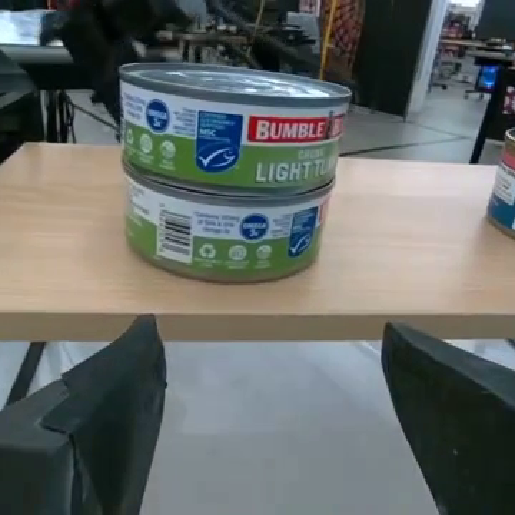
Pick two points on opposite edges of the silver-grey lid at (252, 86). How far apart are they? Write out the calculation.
Real span ≈ 7.8 cm
Opposite edges: (120, 73), (349, 97)
Span in the image = √((349 - 120)² + (97 - 73)²) = 230 px
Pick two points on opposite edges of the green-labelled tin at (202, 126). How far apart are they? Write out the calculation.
Real span ≈ 7.4 cm
Opposite edges: (123, 117), (336, 143)
Span in the image = √((336 - 123)² + (143 - 117)²) = 215 px
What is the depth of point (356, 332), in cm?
16.4
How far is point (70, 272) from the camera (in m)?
0.170
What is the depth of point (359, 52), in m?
5.273
